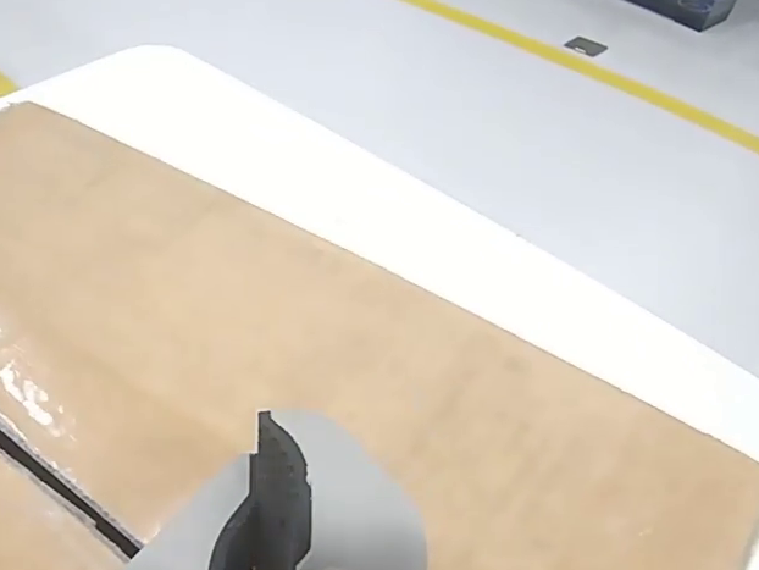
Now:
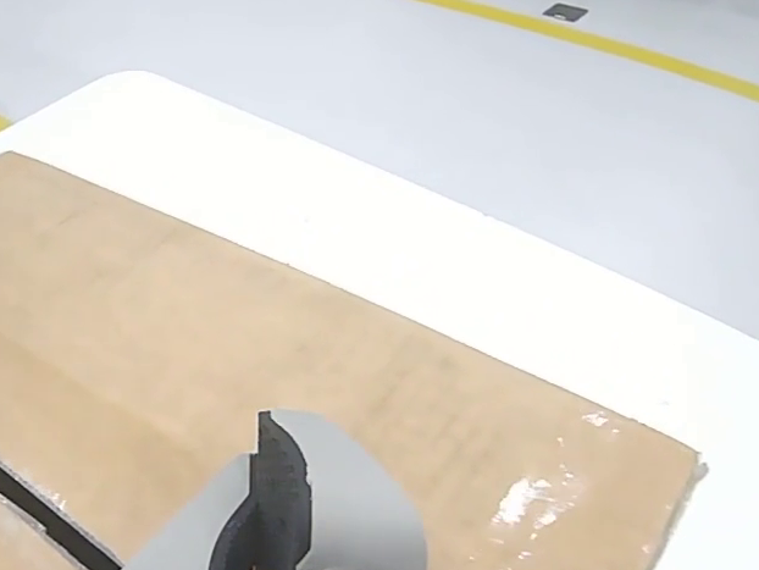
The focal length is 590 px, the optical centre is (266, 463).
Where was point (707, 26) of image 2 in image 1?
[721, 76]
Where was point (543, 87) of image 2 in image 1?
[558, 117]
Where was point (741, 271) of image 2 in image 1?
[733, 320]
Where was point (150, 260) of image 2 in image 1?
[191, 234]
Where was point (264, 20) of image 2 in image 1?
[287, 16]
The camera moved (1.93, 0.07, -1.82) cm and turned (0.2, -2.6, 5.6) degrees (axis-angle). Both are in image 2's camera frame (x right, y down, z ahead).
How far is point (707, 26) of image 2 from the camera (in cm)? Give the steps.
In image 1: (721, 76)
Lens distortion: too large to triangulate
Depth ≈ 171.8 cm
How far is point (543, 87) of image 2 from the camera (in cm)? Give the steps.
In image 1: (558, 117)
Lens distortion: too large to triangulate
Depth ≈ 161.1 cm
